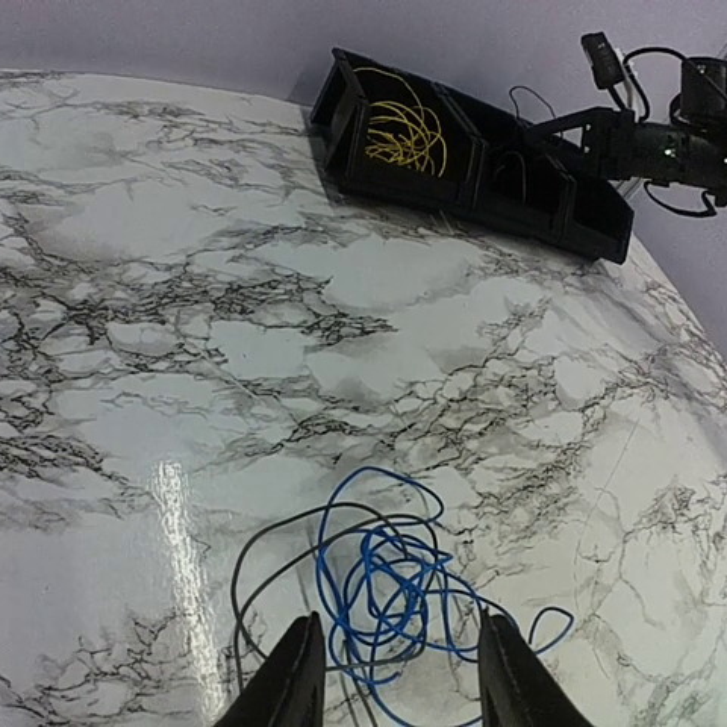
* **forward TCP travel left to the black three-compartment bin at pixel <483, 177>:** 40.5 cm
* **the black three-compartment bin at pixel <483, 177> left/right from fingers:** 7.5 cm right
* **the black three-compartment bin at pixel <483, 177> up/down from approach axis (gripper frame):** 6.6 cm up
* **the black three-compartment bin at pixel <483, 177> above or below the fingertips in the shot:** above
